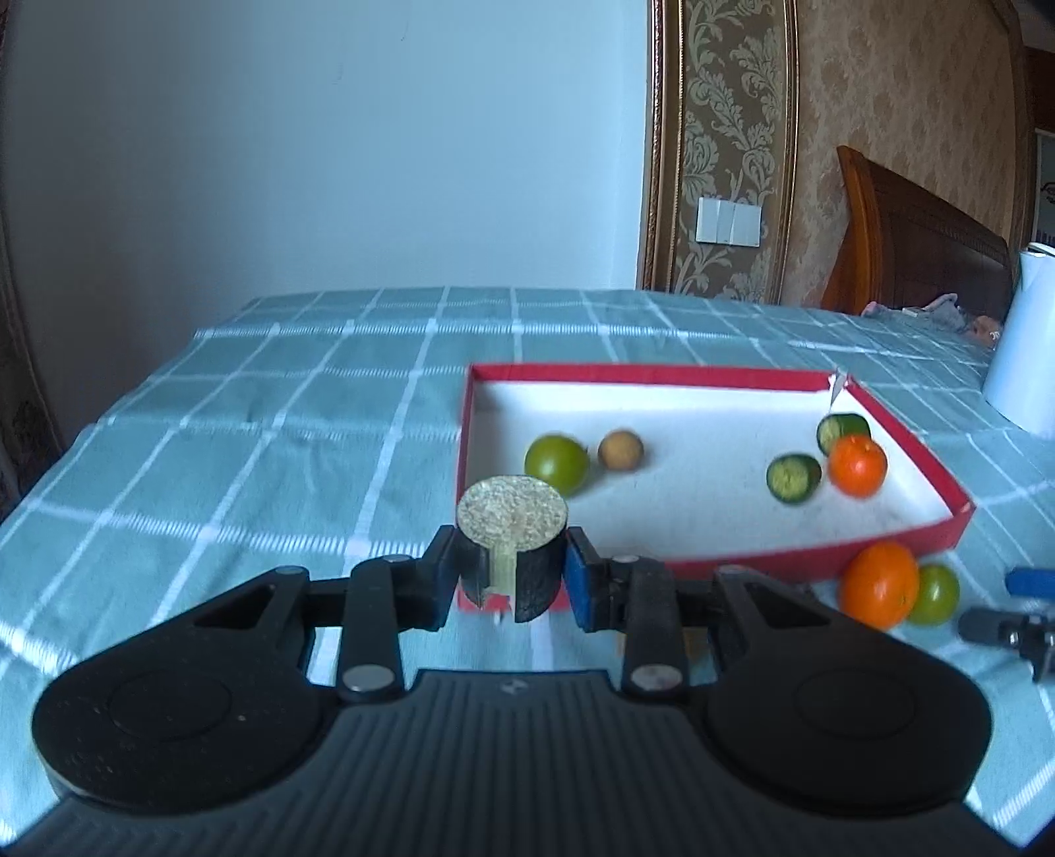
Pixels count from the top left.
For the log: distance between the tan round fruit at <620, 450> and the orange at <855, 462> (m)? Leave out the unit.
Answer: 0.156
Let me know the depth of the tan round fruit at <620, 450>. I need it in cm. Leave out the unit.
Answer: 27.3
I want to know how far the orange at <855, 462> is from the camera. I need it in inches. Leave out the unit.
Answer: 10.0
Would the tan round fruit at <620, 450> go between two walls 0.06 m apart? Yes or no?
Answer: yes
